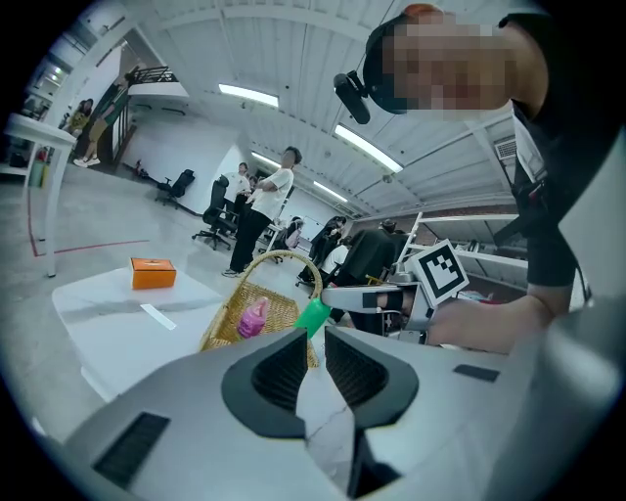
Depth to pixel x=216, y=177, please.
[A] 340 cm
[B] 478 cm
[A] 340 cm

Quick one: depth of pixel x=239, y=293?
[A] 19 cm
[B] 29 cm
[B] 29 cm

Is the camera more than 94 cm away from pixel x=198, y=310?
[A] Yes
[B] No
[B] No

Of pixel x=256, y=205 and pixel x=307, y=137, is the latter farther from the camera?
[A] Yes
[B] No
[A] Yes

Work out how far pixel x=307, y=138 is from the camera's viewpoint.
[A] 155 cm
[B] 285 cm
[B] 285 cm

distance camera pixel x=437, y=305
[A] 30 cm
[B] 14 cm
[B] 14 cm

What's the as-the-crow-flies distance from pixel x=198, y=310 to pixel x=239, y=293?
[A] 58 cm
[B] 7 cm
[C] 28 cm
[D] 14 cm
[C] 28 cm

